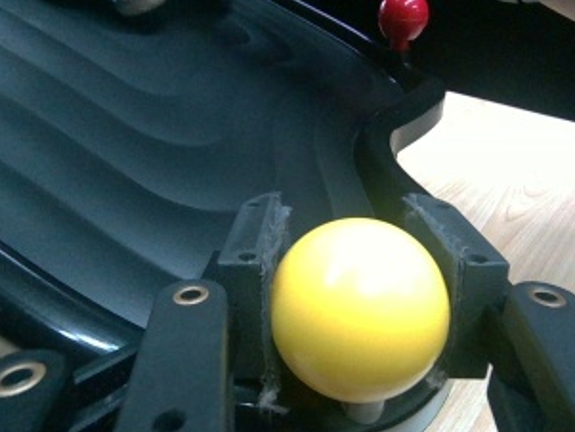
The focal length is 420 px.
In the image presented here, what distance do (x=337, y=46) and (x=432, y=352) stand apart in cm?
26.2

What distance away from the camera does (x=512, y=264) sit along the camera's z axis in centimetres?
27.3

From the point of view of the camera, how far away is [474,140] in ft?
1.402

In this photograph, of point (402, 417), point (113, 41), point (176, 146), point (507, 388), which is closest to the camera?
point (507, 388)

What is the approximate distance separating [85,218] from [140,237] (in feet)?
0.063

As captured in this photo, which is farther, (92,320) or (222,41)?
(222,41)

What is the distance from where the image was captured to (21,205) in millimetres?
135

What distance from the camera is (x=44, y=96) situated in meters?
0.188

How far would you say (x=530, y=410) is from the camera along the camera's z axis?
2.46 inches

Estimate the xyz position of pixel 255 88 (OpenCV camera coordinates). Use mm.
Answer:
(-18, -71, 233)

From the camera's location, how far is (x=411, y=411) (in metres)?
0.089

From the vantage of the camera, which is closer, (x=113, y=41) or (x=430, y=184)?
(x=113, y=41)

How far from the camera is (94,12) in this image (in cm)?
24.7

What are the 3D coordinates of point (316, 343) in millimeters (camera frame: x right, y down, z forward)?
(5, 23, 74)

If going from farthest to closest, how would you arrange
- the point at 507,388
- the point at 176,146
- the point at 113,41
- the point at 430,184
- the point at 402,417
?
the point at 430,184, the point at 113,41, the point at 176,146, the point at 402,417, the point at 507,388

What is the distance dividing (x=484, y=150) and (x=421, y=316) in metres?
0.390

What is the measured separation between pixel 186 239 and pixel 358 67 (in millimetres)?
186

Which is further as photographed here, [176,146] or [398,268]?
[176,146]

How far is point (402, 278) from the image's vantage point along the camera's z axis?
7.6 centimetres

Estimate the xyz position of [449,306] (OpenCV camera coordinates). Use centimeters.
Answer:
(3.3, 1.8, 8.1)

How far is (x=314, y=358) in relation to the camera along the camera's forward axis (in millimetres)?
74

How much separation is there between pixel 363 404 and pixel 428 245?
0.037 m

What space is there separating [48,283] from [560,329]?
96 mm
